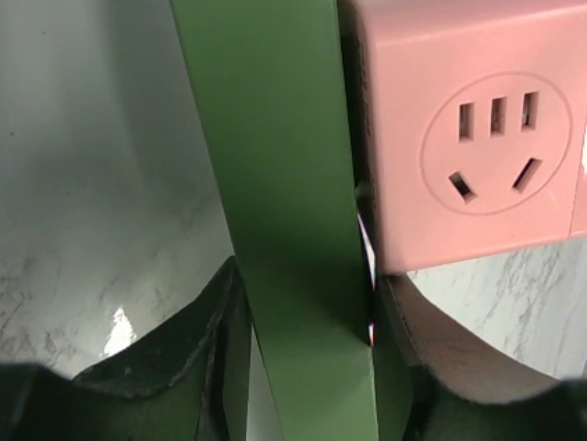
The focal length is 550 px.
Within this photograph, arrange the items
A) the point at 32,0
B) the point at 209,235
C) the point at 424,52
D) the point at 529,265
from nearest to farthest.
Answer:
the point at 424,52 < the point at 32,0 < the point at 209,235 < the point at 529,265

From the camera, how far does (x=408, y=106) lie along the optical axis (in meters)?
0.097

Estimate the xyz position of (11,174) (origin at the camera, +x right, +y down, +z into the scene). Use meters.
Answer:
(-0.061, -0.010, 0.120)

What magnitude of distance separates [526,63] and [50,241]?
0.110 meters

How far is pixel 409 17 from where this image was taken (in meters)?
0.090

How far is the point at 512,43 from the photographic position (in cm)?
9.3

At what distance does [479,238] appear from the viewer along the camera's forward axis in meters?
0.117

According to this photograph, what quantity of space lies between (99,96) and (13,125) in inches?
0.81

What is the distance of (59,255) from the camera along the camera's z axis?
0.133 metres

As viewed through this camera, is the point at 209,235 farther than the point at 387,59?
Yes

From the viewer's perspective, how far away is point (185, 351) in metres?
0.085

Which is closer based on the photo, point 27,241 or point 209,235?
point 27,241

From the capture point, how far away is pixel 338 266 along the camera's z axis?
4.81 inches

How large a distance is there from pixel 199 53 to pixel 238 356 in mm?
58

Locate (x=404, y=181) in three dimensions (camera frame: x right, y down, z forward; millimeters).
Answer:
(22, -8, 107)

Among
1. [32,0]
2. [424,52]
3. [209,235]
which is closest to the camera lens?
[424,52]

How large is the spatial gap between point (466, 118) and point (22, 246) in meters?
0.101

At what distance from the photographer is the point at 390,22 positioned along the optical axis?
0.090 metres

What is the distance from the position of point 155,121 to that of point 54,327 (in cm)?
5.7

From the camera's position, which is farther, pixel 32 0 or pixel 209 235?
pixel 209 235

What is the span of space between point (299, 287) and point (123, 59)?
69 mm

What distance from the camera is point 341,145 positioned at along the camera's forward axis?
0.106 meters

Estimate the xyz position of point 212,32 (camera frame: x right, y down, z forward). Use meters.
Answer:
(-0.014, -0.032, 0.092)
